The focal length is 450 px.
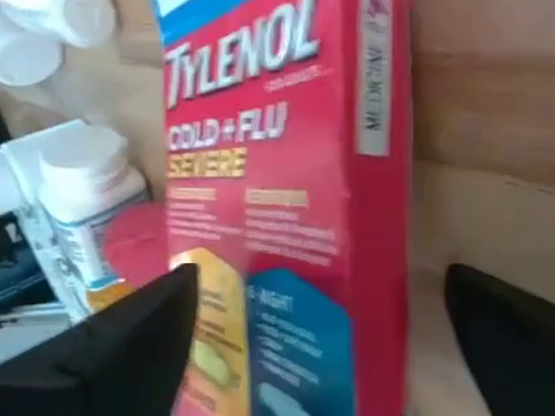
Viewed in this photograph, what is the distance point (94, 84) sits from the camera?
24.1cm

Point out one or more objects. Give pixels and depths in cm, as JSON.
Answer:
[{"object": "red Tylenol box", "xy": [283, 200], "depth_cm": 9.0}]

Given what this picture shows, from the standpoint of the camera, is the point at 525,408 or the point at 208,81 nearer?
the point at 525,408

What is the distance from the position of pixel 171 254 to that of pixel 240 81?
0.196 feet

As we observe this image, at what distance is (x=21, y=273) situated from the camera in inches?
24.94

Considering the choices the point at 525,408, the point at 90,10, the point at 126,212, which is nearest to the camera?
the point at 525,408

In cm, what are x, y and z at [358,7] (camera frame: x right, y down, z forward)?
(1.4, -3.3, 7.4)

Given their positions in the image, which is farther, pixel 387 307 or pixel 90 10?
pixel 90 10

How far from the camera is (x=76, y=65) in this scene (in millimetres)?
248

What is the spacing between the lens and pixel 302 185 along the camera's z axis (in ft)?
0.278

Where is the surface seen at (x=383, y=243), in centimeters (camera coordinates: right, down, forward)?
(1.9, 0.6, 7.9)

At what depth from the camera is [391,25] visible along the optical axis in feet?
0.257

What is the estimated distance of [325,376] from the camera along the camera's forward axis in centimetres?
8.4

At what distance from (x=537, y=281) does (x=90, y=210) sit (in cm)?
19.8

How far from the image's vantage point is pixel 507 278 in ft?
0.317

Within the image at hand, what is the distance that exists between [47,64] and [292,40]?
0.743 ft

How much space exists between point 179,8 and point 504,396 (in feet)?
0.379

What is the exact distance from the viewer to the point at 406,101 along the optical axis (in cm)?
8.4
